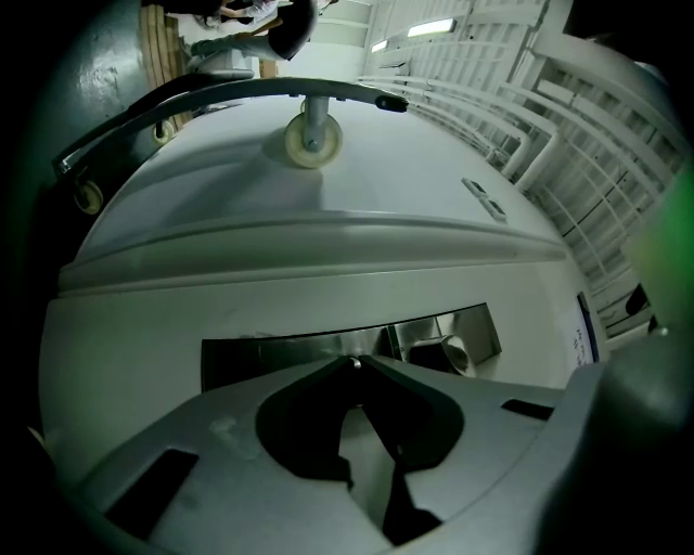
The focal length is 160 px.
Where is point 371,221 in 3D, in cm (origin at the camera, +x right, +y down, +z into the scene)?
(3.3, -8.0, 23.2)

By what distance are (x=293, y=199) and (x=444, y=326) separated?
297 millimetres

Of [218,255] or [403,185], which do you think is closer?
[218,255]

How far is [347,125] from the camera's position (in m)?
0.592

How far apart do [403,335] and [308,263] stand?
132 mm

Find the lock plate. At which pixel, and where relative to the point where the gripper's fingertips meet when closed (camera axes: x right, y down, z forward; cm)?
[272, 355], offset (-6.9, 1.0, 0.6)

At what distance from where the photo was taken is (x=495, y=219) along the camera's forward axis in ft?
1.214

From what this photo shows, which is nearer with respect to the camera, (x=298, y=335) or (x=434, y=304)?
(x=298, y=335)

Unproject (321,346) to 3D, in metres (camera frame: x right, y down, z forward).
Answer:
(-0.022, 0.057, 0.125)

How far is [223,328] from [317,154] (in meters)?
0.354

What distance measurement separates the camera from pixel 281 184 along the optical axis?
0.290 meters

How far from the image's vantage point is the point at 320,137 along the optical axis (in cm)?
26.4

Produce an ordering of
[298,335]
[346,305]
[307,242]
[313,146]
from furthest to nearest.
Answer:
[313,146] → [307,242] → [346,305] → [298,335]

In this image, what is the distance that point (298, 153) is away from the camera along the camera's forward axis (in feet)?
0.950

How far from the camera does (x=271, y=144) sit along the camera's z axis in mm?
392

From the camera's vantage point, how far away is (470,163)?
646 millimetres

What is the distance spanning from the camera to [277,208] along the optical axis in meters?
0.254

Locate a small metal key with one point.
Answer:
(355, 363)

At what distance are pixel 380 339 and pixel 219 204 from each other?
0.344m
